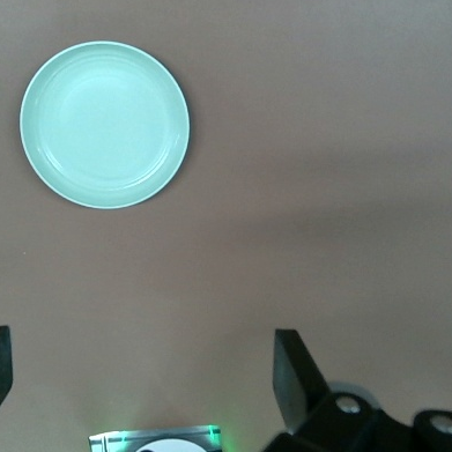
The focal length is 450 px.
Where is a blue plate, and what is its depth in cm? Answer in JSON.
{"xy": [102, 116], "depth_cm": 54.4}
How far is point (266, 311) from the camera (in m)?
0.626
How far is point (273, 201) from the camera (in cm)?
58.7
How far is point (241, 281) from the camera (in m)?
0.613
